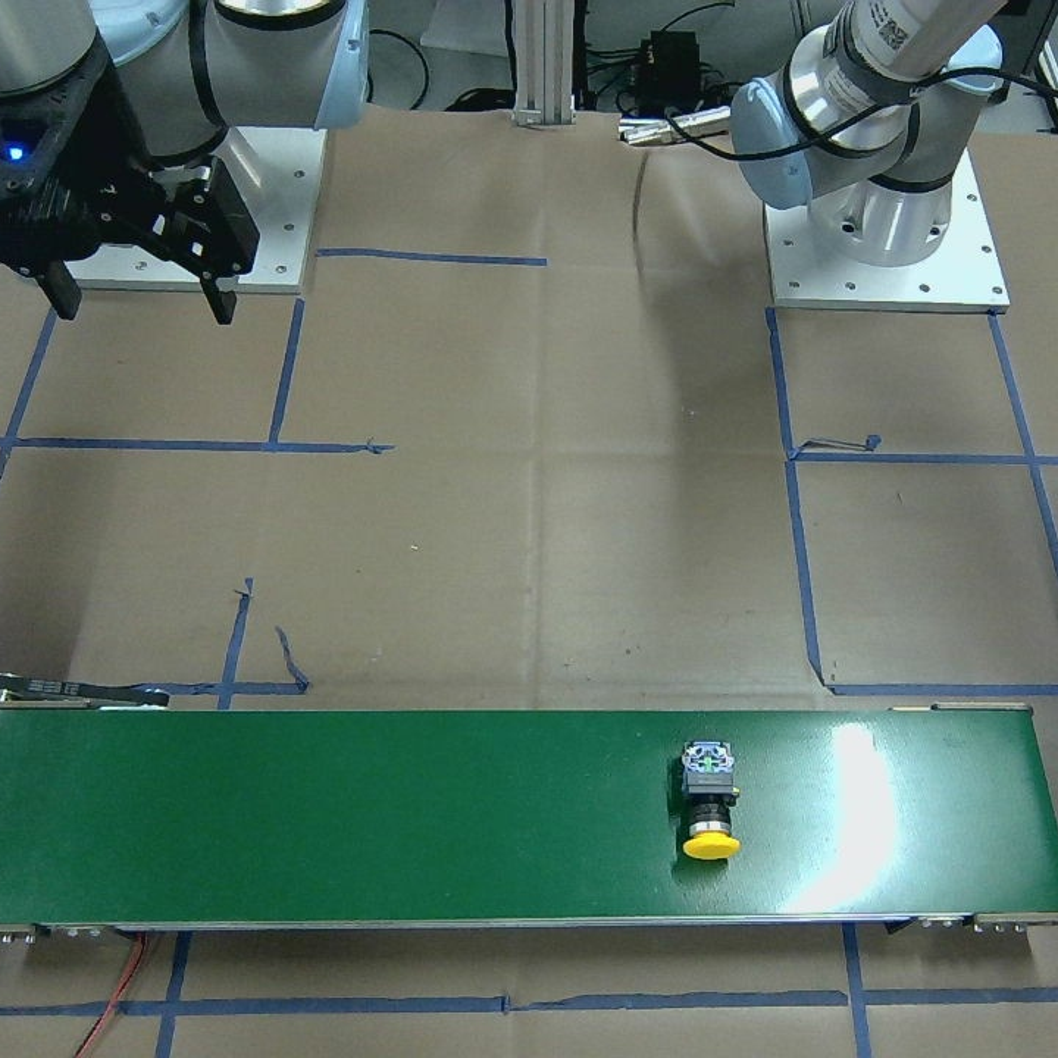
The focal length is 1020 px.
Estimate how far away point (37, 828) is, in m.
0.715
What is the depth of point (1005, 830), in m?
0.744
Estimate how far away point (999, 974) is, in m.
0.762
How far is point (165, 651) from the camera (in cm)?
85.8
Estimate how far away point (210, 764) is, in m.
0.741
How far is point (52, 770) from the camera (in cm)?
73.4
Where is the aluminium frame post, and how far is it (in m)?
(544, 30), 1.088 m
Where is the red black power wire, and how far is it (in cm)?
(128, 979), 72.7 cm
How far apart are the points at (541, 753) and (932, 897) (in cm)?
29.4
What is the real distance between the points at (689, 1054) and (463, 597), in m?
0.401
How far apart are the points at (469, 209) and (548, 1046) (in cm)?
83.7
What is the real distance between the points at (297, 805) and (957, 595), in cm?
58.2
